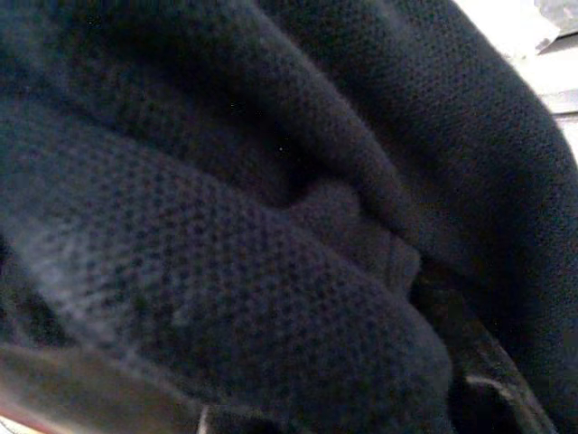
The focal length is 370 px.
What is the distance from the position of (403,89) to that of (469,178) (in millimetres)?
22

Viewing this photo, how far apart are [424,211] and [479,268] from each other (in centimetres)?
1.9

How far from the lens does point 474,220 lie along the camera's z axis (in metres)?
0.072

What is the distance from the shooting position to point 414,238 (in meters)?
0.072

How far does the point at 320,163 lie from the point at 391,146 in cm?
1.5

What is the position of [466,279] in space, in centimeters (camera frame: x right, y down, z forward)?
(3.8, 1.4, 7.8)

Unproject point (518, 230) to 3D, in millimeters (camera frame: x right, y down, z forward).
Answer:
(44, 3, 70)

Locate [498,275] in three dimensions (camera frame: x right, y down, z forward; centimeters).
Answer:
(4.3, 1.3, 7.5)

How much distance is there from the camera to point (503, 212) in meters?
0.071

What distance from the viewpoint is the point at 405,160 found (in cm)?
6.7

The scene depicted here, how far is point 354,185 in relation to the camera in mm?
62

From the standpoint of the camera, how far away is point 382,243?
0.068 metres

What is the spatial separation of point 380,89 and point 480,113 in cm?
2.0

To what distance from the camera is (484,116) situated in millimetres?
67

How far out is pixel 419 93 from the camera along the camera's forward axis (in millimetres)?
61

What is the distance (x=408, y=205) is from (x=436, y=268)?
17 mm

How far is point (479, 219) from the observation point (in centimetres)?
7.2
